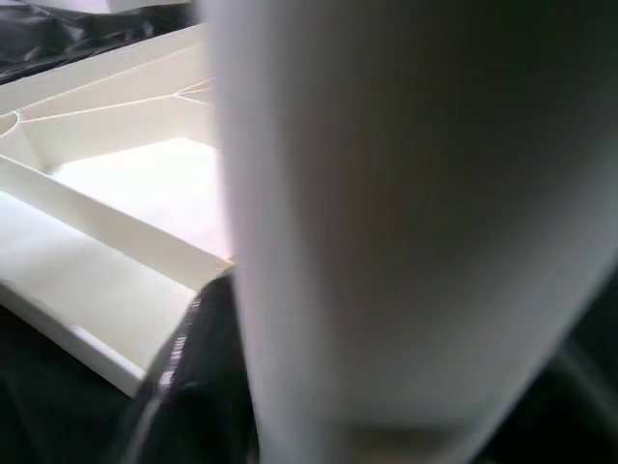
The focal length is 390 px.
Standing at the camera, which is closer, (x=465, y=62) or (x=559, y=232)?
(x=465, y=62)

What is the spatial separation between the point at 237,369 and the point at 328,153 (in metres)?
0.039

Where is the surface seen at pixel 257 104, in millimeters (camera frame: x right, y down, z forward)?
(-11, -27, 88)

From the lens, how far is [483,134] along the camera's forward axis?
0.064 m

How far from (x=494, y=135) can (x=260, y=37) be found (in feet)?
0.158

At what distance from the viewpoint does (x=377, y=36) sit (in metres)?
0.062

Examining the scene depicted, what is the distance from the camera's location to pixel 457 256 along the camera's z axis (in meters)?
0.071

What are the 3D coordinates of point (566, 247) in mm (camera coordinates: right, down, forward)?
(61, 5, 93)

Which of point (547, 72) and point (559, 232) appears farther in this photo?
point (559, 232)

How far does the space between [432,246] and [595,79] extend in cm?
3.9

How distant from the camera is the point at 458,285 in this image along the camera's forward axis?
0.241 feet

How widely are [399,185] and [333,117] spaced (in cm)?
1.6

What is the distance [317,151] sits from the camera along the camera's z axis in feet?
0.226

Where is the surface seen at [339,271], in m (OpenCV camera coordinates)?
(0.005, 0.008, 0.069)

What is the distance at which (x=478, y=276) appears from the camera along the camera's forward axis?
7.6cm

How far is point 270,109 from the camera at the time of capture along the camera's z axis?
0.081m

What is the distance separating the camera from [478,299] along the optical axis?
7.7 centimetres

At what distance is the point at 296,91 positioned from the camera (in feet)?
0.233

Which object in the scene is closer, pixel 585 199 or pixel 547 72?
pixel 547 72
